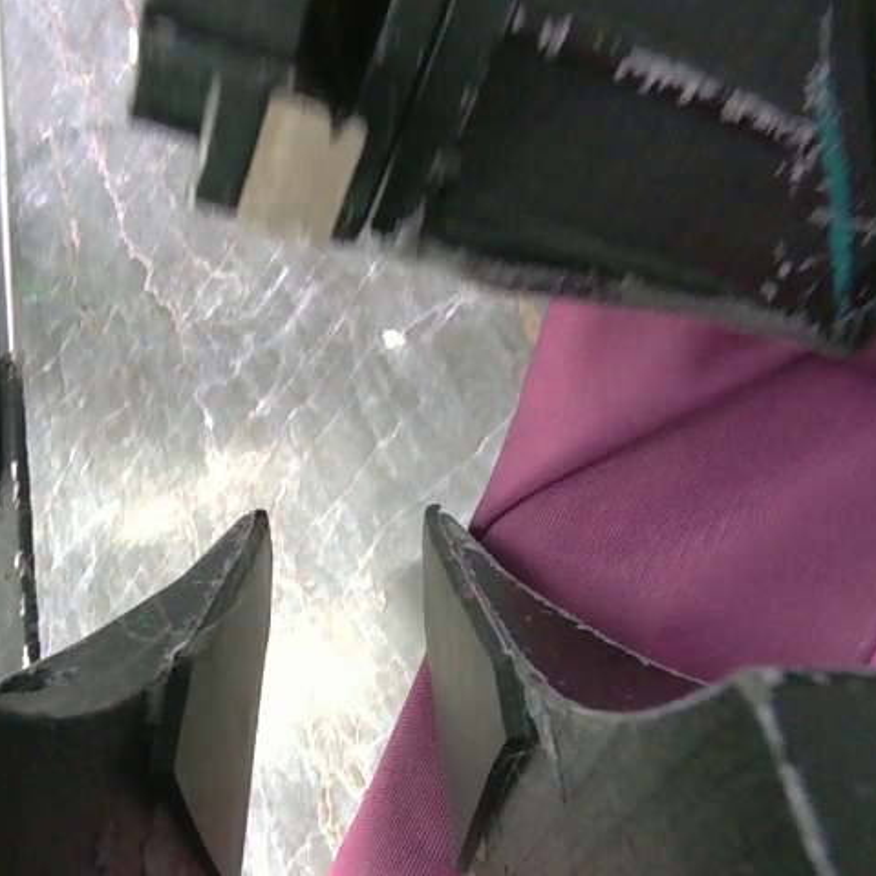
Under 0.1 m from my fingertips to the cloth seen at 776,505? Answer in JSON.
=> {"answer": true}
